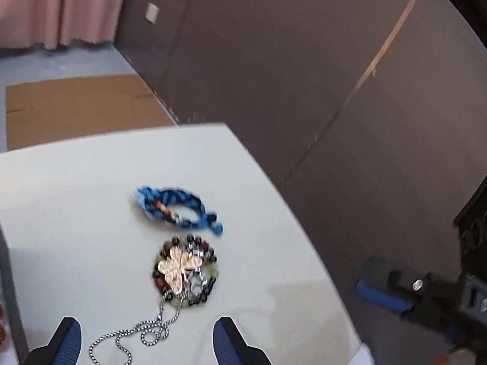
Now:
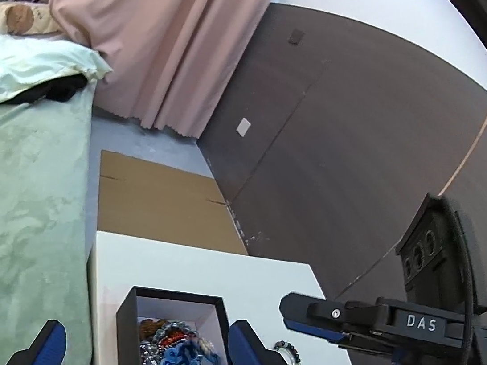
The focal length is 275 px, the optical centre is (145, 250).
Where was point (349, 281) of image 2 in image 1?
[306, 144]
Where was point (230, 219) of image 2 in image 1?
[161, 109]
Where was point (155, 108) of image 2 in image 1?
[54, 28]
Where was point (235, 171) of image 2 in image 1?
[154, 60]
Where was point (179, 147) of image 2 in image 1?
[93, 55]
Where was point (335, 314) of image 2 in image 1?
moved
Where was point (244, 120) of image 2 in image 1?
[151, 6]
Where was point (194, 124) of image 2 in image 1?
[102, 28]
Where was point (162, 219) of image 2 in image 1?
[80, 132]
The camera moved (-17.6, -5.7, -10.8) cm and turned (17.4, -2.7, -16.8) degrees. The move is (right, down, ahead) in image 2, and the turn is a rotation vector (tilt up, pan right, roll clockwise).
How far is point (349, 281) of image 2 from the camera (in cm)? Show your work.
In image 1: (306, 144)
Lens distortion: too large to triangulate
Depth by eye ≈ 70.2 cm
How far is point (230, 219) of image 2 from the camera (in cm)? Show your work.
In image 1: (161, 109)
Lens distortion: too large to triangulate
Depth by eye ≈ 134.1 cm
